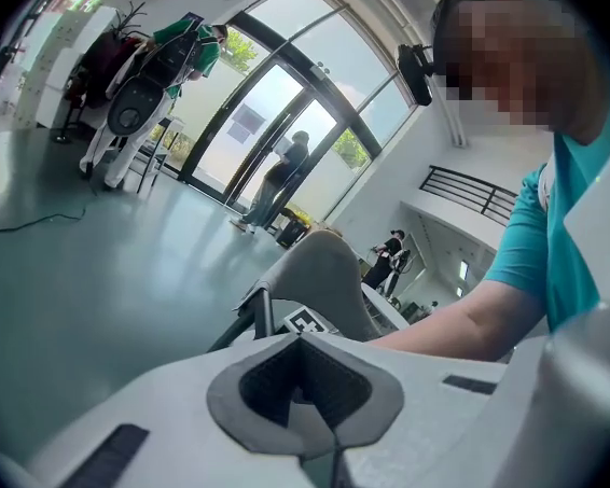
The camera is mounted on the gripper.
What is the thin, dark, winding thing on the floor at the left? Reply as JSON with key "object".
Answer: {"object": "cable"}
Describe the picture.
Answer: A tilted wide-angle view shows a bright indoor space with a shiny floor, tall glass doors, several people in the background, and a person in a teal shirt close by on the right.
How far away from the viewer does the spot near column 321, row 275 sit? Round it.
Answer: ~55 centimeters.
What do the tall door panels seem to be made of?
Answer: They seem to be made of glass in dark frames.
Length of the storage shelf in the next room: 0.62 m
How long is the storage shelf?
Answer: 0.62 m
